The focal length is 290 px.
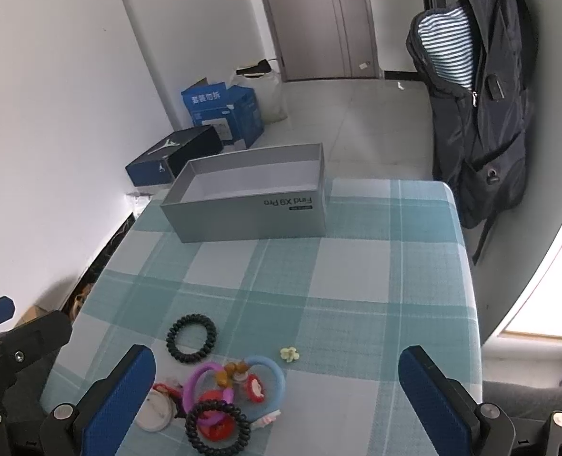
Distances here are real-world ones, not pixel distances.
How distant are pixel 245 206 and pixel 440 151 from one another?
1.160ft

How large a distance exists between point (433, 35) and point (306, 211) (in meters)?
0.319

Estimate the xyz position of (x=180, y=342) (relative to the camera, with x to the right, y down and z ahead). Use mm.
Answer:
(-97, 108, 254)

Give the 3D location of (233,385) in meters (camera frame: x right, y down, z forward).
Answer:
(-0.039, 0.128, 0.212)

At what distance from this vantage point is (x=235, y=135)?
1416mm

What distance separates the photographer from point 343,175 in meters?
1.142

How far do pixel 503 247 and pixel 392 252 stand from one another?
383 mm

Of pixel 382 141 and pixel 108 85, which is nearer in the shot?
pixel 108 85

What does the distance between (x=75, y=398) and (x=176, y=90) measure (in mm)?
1456

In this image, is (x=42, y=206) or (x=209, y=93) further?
(x=209, y=93)

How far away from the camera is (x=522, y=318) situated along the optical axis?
0.389 m

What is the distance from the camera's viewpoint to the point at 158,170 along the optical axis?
3.332ft

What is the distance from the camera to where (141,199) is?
3.537 ft

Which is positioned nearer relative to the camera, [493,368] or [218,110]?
[493,368]

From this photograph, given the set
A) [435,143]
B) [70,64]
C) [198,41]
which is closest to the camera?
[435,143]

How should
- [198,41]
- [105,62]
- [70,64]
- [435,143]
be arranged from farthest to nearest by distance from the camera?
[198,41] → [105,62] → [70,64] → [435,143]

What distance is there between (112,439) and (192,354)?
7.33 inches

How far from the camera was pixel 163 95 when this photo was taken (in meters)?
1.246

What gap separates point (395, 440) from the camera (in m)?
0.154

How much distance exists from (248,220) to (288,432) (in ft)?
0.693

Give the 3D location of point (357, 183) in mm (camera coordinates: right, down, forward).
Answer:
(99, -59, 367)

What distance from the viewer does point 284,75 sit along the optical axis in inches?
92.11

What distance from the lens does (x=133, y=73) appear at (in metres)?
1.036
